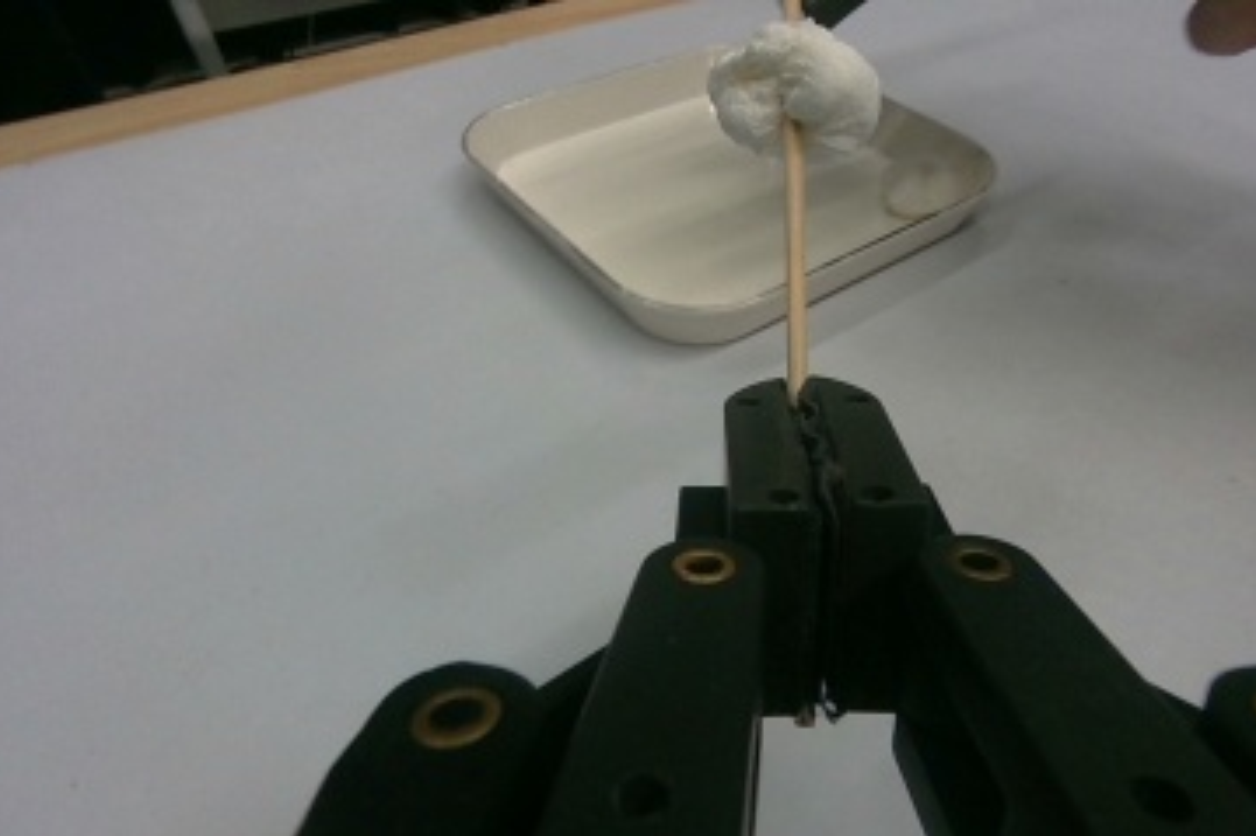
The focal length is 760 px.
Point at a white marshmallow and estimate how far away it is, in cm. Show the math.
Pixel: (799, 75)
Edge pixels: (712, 95), (876, 80)
Span in pixels = √((876 − 712)² + (95 − 80)²) = 165 px
Real span ≈ 3.8 cm
Depth = focal length × real span / span in pixels = 760 × 3.8 / 165 = 17.5 cm
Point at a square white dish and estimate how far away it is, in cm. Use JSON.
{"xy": [607, 155], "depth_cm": 29.7}
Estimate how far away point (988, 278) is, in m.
0.250
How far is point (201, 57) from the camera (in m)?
1.395
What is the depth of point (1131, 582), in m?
0.172
